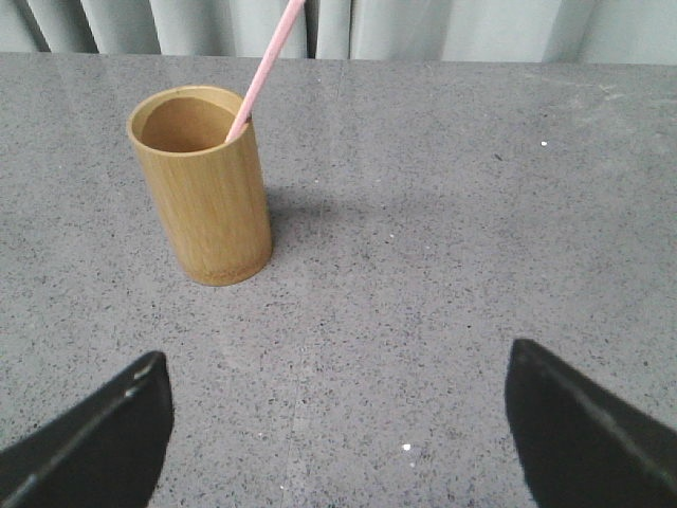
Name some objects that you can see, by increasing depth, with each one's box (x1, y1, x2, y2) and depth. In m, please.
1. pink stick: [225, 0, 305, 142], 0.291 m
2. bamboo cup: [127, 86, 272, 286], 0.333 m

